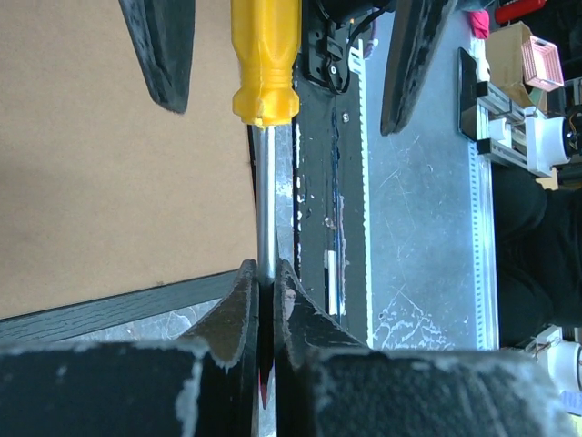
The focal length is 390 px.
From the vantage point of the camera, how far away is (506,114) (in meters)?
0.876

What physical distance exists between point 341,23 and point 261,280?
1.333ft

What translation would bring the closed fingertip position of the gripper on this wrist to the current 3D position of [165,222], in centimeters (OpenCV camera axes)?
(-8.0, -1.6, 12.6)

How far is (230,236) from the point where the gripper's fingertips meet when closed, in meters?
0.172

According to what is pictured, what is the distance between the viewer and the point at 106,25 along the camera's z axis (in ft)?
0.843

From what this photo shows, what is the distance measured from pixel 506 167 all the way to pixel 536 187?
0.137 m

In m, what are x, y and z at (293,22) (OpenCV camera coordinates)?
(0.000, -0.046, 0.093)

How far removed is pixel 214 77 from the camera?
316 mm

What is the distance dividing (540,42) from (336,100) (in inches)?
108.50

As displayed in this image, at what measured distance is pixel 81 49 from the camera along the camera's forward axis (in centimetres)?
24.2

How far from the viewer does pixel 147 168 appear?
0.882 ft

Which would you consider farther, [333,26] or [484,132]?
[484,132]

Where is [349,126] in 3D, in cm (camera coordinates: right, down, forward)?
(6.9, -11.0, 47.4)

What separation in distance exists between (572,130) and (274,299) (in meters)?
1.081

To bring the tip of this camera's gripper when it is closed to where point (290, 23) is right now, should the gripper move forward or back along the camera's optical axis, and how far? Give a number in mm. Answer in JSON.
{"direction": "back", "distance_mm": 56}

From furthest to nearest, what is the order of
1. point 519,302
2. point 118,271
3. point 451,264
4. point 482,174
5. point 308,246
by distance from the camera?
1. point 519,302
2. point 482,174
3. point 451,264
4. point 308,246
5. point 118,271

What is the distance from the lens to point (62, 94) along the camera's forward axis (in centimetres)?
23.2

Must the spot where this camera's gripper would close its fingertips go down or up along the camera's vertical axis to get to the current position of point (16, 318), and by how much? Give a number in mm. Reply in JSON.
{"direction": "down", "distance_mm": 35}

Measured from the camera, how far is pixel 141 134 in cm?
26.7

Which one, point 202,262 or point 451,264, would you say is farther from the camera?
point 451,264

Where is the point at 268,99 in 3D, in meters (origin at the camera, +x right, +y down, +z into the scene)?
(-0.005, -0.028, 0.094)

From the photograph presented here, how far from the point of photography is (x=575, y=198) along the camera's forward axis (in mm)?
978

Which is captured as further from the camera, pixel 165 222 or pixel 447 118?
pixel 447 118

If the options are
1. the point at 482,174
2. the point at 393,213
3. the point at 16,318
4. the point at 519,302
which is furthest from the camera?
the point at 519,302

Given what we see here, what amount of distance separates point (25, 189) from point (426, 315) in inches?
21.01

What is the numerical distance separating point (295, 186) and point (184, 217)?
5.78 inches

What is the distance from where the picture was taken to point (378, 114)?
524mm
